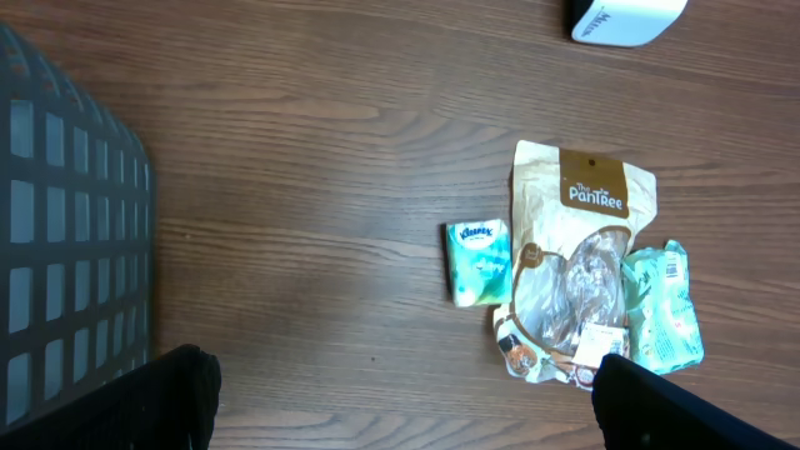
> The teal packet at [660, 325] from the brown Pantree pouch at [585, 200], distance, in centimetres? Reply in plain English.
The 3D distance between the teal packet at [660, 325] and the brown Pantree pouch at [585, 200] comes to 14.4 centimetres.
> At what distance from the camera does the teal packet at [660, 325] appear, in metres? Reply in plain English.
From the lens, the teal packet at [660, 325] is about 0.390 metres away.
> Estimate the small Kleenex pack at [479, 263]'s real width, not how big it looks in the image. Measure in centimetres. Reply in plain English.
In reality, the small Kleenex pack at [479, 263] is 5.8 centimetres wide.
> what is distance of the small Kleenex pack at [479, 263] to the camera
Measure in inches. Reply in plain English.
The small Kleenex pack at [479, 263] has a depth from the camera of 14.2 inches.
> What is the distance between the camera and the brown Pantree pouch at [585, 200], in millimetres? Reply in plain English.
From the viewpoint of this photo, the brown Pantree pouch at [585, 200] is 379 millimetres away.
